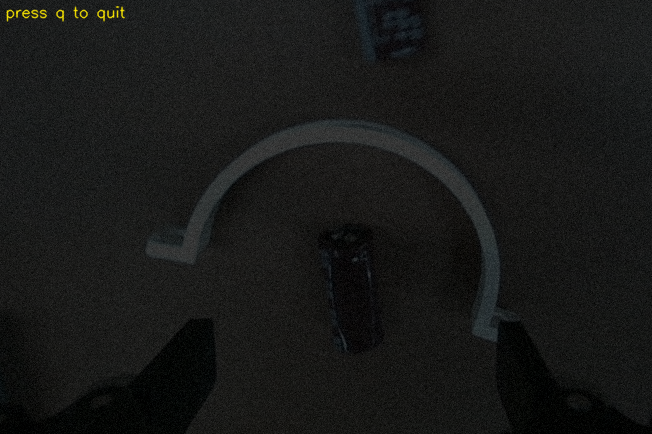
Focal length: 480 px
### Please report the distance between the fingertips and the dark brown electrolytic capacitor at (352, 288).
About 7.7 centimetres.

